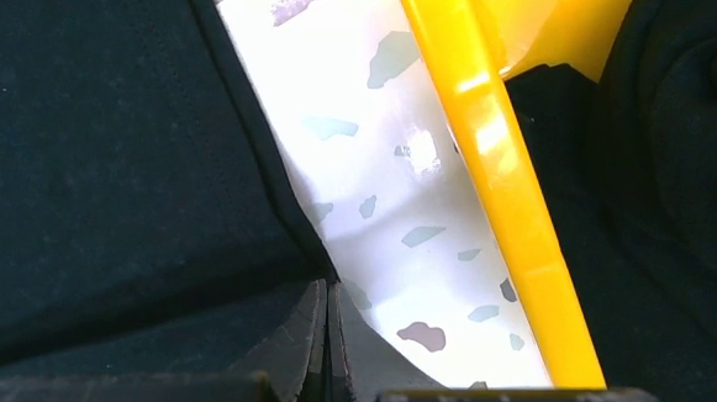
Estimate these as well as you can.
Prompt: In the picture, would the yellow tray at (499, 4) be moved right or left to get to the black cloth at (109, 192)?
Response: left

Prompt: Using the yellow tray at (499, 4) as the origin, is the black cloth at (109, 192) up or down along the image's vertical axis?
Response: down

